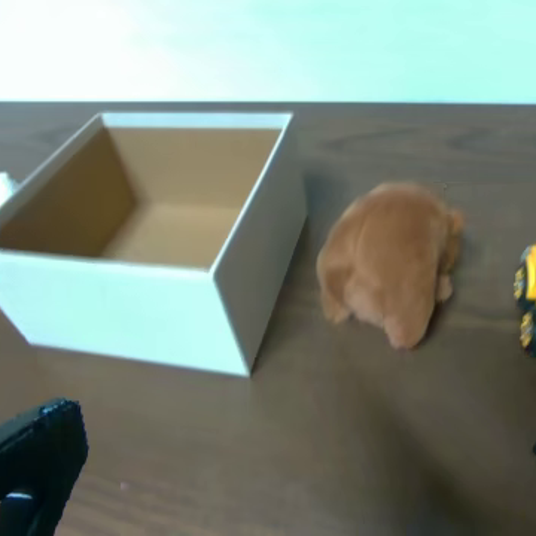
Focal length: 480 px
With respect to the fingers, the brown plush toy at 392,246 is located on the right.
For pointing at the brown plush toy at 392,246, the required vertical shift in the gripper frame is down.
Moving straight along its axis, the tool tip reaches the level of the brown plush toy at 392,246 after 21.6 centimetres.
